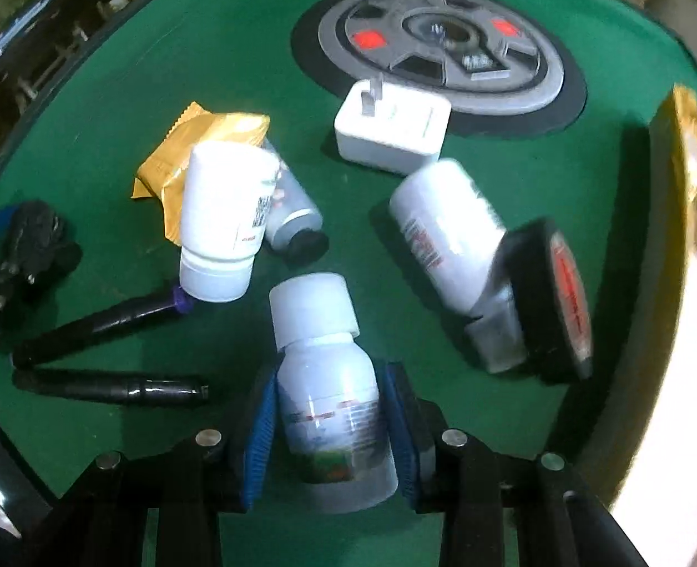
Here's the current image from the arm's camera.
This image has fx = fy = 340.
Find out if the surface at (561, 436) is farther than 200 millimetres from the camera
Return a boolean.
False
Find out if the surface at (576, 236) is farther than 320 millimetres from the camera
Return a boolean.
False
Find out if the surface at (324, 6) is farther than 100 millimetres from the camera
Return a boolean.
True
